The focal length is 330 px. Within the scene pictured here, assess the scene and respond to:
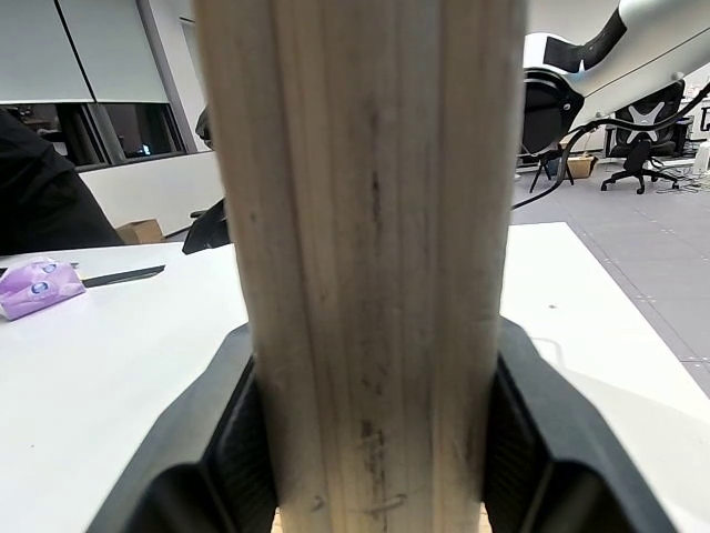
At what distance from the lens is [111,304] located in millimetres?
532

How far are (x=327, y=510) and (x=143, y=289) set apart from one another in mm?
623

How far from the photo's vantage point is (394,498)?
0.07m

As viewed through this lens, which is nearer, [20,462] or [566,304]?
[20,462]

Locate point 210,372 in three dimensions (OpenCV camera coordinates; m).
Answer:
(-0.030, 0.016, 0.065)

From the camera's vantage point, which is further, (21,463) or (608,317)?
(608,317)

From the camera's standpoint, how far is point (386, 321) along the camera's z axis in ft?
0.19

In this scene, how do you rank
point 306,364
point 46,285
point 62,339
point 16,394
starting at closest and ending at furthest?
point 306,364 → point 16,394 → point 62,339 → point 46,285

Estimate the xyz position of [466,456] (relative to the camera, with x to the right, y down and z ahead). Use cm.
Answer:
(1.9, 3.3, 6.6)

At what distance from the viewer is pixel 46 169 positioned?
2.905 ft

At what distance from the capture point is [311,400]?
62mm

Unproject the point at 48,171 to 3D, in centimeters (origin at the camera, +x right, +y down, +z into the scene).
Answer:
(-84.7, -31.2, 88.8)

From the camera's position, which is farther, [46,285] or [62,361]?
[46,285]

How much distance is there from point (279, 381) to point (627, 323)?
387 millimetres

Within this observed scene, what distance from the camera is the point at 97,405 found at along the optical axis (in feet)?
1.03

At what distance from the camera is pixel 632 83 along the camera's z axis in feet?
0.88

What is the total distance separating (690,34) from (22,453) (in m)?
0.60

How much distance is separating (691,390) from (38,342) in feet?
2.33

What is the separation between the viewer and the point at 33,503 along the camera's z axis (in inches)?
8.97

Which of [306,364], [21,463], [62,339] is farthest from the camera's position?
[62,339]

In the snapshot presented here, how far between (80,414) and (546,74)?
0.50 meters

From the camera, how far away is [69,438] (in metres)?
0.28

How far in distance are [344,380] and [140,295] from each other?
23.89 inches
